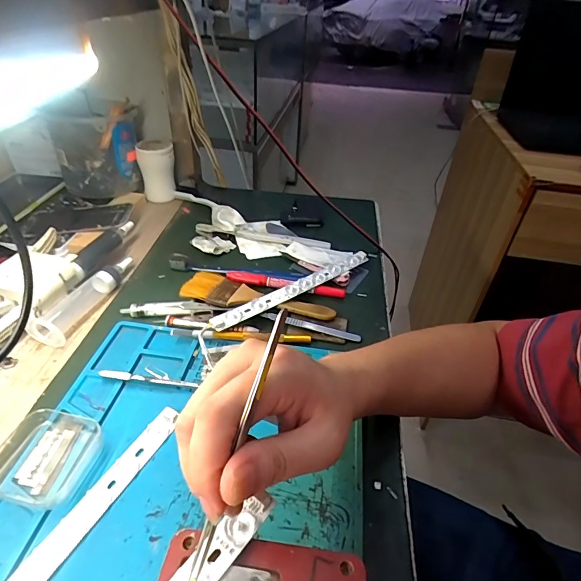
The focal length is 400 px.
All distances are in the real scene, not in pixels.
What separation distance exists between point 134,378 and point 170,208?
34.0 cm

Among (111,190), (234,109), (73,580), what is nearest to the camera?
(73,580)

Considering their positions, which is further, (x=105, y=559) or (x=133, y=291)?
(x=133, y=291)

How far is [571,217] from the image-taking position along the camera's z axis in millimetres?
717

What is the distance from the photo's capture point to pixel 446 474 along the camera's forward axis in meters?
1.087

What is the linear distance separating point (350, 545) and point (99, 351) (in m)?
0.269

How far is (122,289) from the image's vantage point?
452 mm

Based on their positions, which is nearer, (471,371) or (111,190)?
(471,371)

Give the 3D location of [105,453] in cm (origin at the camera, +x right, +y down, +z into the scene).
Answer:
(-13.9, 12.2, 29.6)

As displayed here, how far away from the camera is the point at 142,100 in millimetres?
598

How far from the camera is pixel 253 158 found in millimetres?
1225

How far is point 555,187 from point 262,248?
544 millimetres

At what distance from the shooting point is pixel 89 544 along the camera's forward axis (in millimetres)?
250

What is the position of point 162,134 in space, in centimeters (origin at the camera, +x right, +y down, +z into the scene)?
(-20.4, -24.9, 63.1)

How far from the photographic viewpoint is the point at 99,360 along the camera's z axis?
36.2cm

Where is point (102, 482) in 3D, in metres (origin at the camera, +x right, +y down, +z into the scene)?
(-0.131, 0.135, 0.277)

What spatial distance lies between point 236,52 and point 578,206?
3.100 feet

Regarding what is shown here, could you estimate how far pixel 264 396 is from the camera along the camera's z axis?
0.186 metres

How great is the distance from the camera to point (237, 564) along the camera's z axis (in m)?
0.195

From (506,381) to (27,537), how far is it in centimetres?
37.8

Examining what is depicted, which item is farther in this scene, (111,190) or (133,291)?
(111,190)

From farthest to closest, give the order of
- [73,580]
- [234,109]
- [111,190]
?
1. [234,109]
2. [111,190]
3. [73,580]

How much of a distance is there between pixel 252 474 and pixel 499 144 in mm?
966
